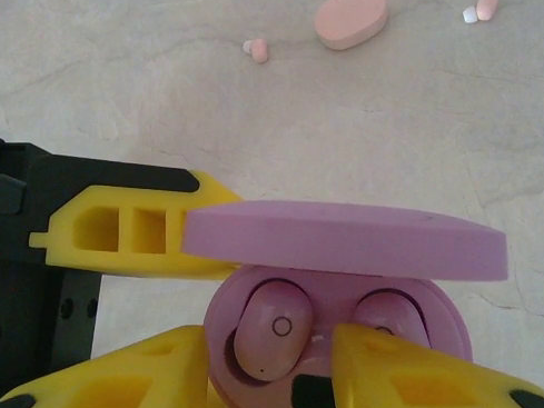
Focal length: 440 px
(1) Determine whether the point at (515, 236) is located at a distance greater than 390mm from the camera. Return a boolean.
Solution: False
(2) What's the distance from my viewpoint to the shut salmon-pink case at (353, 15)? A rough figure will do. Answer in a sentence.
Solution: Measured from the camera, the shut salmon-pink case at (353, 15) is 344mm away.
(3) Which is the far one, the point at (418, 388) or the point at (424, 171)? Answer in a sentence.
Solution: Between the point at (418, 388) and the point at (424, 171), the more distant from the lens is the point at (424, 171).
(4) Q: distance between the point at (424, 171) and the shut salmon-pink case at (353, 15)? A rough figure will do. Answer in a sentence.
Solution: As the crow flies, the point at (424, 171) to the shut salmon-pink case at (353, 15) is 137mm.
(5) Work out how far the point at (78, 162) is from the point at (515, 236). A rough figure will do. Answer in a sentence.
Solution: The point at (78, 162) and the point at (515, 236) are 298mm apart.
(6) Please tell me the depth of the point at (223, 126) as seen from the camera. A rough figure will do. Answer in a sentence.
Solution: The estimated depth of the point at (223, 126) from the camera is 398mm.
